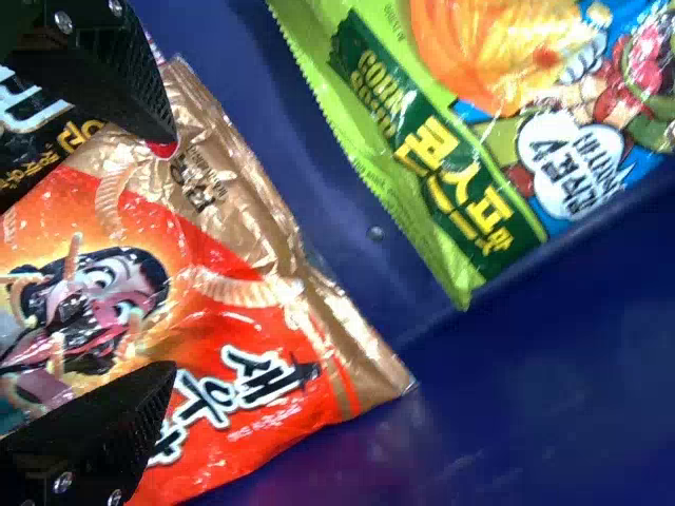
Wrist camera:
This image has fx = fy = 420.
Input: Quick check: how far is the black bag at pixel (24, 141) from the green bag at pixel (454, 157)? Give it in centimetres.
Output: About 16.4 cm
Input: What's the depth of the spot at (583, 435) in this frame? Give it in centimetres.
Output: About 12.4 cm
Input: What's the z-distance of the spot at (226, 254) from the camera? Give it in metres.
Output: About 0.161 m
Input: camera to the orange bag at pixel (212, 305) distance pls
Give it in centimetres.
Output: About 16.3 cm
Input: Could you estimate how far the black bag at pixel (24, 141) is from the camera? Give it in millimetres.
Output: About 158 mm
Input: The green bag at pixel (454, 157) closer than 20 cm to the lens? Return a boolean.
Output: True
